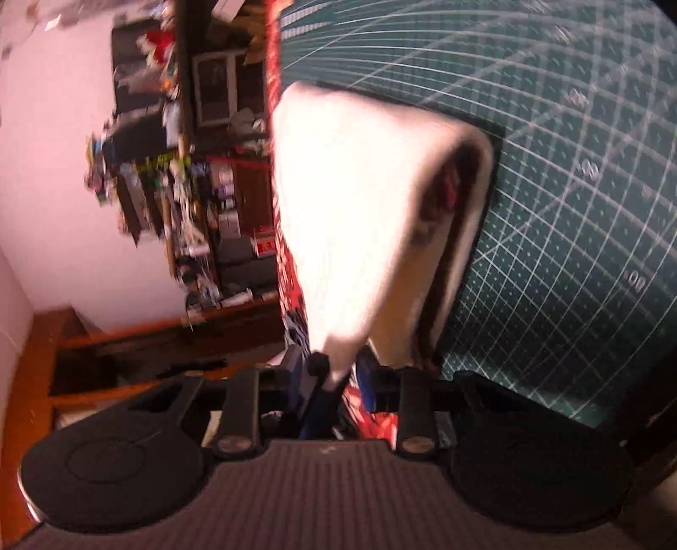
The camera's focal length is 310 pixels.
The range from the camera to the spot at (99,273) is 204 centimetres.
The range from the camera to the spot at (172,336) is 244 centimetres.
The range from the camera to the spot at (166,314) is 249 centimetres.
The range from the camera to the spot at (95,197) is 168 centimetres.
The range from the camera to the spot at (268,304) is 227 centimetres.
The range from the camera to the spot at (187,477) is 4 centimetres.
